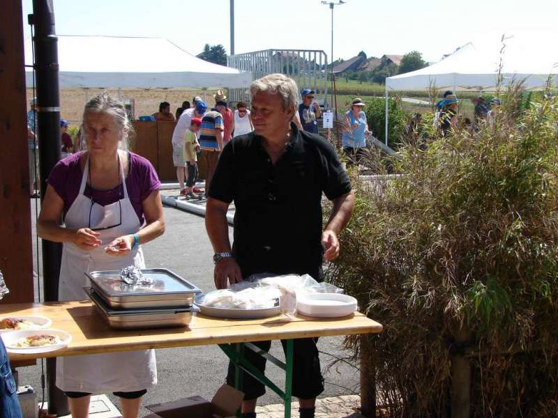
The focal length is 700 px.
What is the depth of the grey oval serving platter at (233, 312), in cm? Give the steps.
Edges: (197, 301), (279, 314)
Actual span ≈ 31.2 cm
Span in pixels = √((279 − 197)² + (314 − 301)²) = 83 px
Depth = focal length × actual span / span in pixels = 700 × 31.2 / 83 = 263.1 cm
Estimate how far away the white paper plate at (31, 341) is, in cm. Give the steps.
Edges: (4, 343), (71, 338)
Actual span ≈ 22.3 cm
Span in pixels = √((71 − 4)² + (343 − 338)²) = 67 px
Depth = focal length × actual span / span in pixels = 700 × 22.3 / 67 = 233.0 cm
